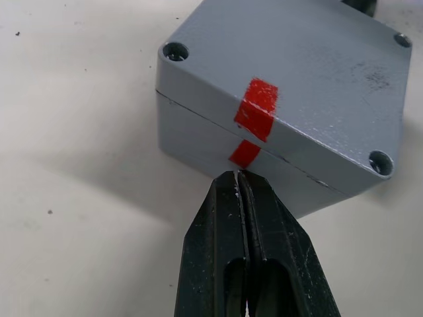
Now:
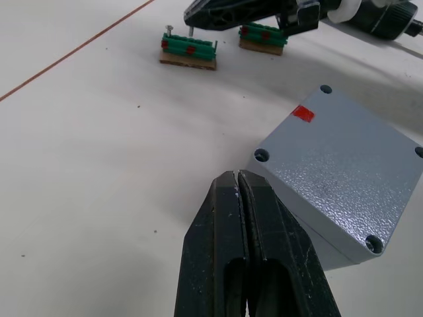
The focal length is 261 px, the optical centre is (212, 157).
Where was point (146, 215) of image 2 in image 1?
[37, 190]
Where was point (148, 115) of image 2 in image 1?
[36, 48]
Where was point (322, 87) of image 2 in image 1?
out of view
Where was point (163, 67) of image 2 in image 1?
out of view
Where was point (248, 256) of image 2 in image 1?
on the gripper
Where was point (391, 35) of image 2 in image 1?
out of view
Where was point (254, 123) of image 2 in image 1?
hidden
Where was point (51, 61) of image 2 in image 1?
out of view
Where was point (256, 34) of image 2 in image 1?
out of view
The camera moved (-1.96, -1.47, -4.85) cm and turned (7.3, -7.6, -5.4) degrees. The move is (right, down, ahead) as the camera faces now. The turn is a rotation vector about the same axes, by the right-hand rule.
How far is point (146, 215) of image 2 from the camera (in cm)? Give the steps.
Same point in image 1: (37, 190)
Lens distortion: small
With the camera's turn undone = (37, 190) rotated by (-7.3, 7.6, 5.4) degrees = (77, 206)
Shift in x = 77 - 146 = -69 px
Pixels from centre = 77 - 212 = -135 px
Depth = (focal length * move right - pixels from centre * move ahead) / shift = (261 * (-1.96) - (-135) * (-4.85)) / (-69) = (-511.56 - 654.75) / (-69) = -1166.31 / (-69) = 16.9 cm
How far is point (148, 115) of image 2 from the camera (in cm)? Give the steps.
Same point in image 1: (36, 48)
Lens distortion: small
With the camera's turn undone = (36, 48) rotated by (-7.3, 7.6, 5.4) degrees = (97, 79)
Shift in x = 97 - 148 = -51 px
Pixels from centre = 97 - 212 = -115 px
Depth = (focal length * move right - pixels from centre * move ahead) / shift = (261 * (-1.96) - (-115) * (-4.85)) / (-51) = (-511.56 - 557.75) / (-51) = -1069.31 / (-51) = 21.0 cm
